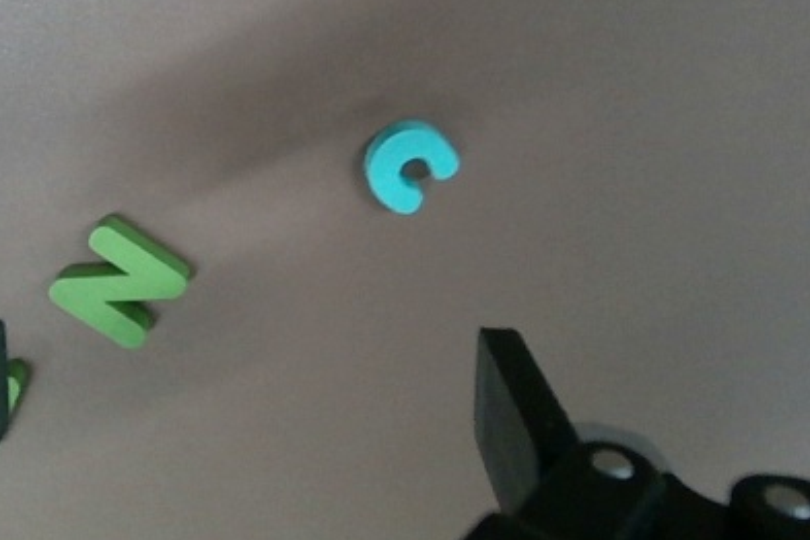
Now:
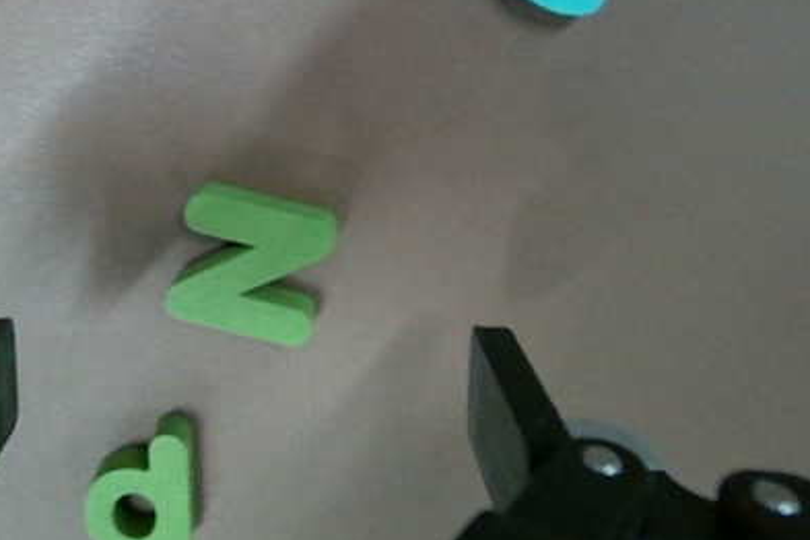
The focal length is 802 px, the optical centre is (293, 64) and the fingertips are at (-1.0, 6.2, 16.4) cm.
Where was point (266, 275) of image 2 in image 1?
[128, 295]
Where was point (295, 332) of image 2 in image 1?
[131, 338]
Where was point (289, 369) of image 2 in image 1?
[114, 359]
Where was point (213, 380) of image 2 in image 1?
[57, 348]
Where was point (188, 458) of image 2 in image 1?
[17, 395]
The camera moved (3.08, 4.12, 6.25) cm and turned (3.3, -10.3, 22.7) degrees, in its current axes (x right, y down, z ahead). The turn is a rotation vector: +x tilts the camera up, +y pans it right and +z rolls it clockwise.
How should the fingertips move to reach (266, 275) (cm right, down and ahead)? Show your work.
In image 1: (128, 295)
Lens distortion: small
Corrected for the turn = (128, 295) rotated by (-3.3, 10.3, -22.7) degrees = (380, 361)
Parallax in x = 380 − 266 = 114 px
Pixels from centre = 380 − 293 = 87 px
Depth = (focal length × move right − pixels from centre × move ahead) / parallax = (802 × 3.08 − 87 × 6.25) / 114 = (2470.16 − 543.75) / 114 = 1926.41 / 114 = 16.9 cm
Right of the camera = (x − centre x) × depth / focal length = (266 − 293) × 16.9 / 802 = -0.6 cm
Down from the camera = (y − centre y) × depth / focal length = (275 − 64) × 16.9 / 802 = 4.4 cm
From the fingertips = (right, down, depth) − fingertips = (-0.6, 4.4, 16.9) − (-1.0, 6.2, 16.4) = (0.4, -1.8, 0.5) cm
Between the fingers? maybe
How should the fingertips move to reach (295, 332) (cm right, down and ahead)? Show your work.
In image 1: (131, 338)
Lens distortion: small
Corrected for the turn = (131, 338) rotated by (-3.3, 10.3, -22.7) degrees = (400, 401)
Parallax in x = 400 − 295 = 105 px
Pixels from centre = 400 − 293 = 107 px
Depth = (focal length × move right − pixels from centre × move ahead) / parallax = (802 × 3.08 − 107 × 6.25) / 105 = (2470.16 − 668.75) / 105 = 1801.41 / 105 = 17.2 cm
Right of the camera = (x − centre x) × depth / focal length = (295 − 293) × 17.2 / 802 = 0.0 cm
Down from the camera = (y − centre y) × depth / focal length = (332 − 64) × 17.2 / 802 = 5.7 cm
From the fingertips = (right, down, depth) − fingertips = (0.0, 5.7, 17.2) − (-1.0, 6.2, 16.4) = (1.0, -0.5, 0.8) cm
Between the fingers? maybe
